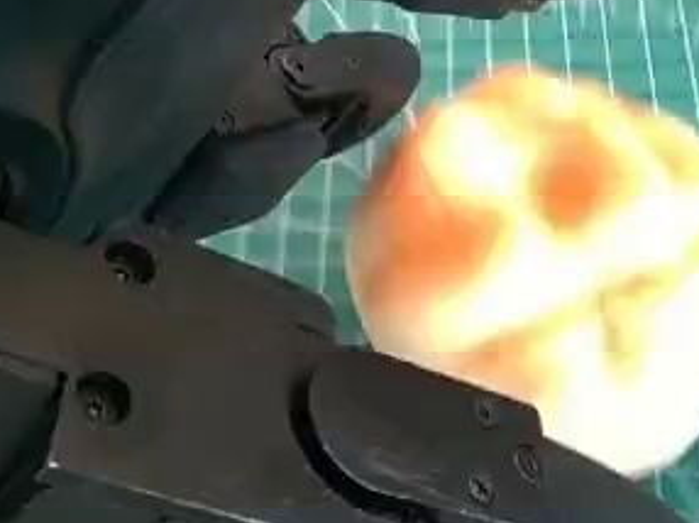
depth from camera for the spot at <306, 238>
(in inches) About 8.8 in.
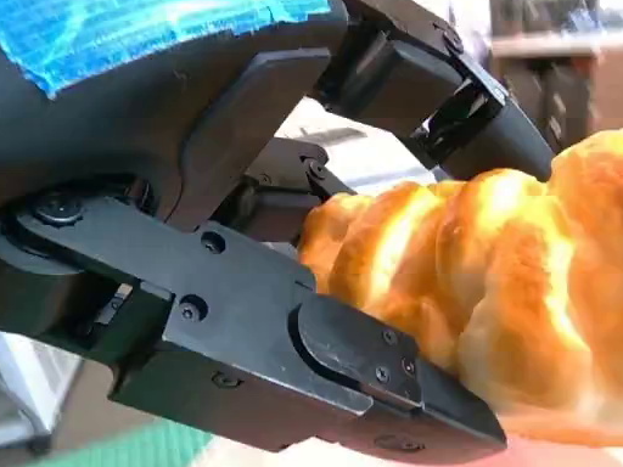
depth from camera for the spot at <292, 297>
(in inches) About 3.1 in.
